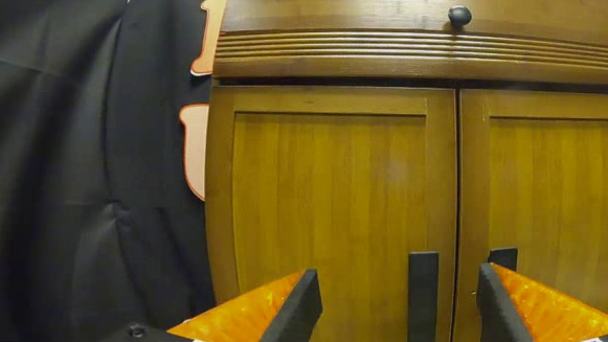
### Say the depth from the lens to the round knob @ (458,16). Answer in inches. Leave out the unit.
11.5

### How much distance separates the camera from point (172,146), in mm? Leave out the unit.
999

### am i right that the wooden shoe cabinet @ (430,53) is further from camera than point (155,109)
nope

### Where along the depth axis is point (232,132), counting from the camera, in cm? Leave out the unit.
36.8

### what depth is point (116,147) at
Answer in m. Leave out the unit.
0.941

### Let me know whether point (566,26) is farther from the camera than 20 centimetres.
yep

